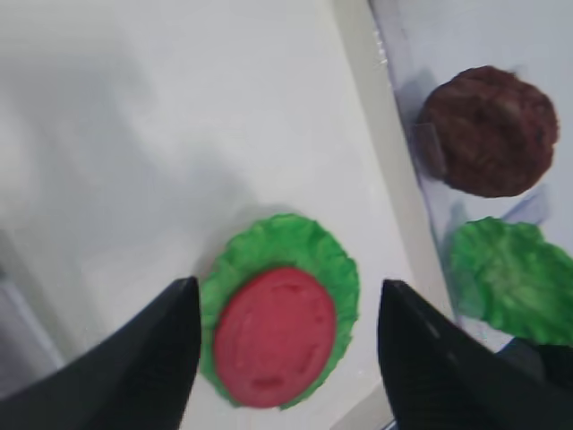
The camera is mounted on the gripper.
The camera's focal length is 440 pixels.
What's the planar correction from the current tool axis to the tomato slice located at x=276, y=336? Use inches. Left 0.3 in / down 3.9 in.
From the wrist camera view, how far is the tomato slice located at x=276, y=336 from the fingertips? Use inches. Roughly 5.7 in.
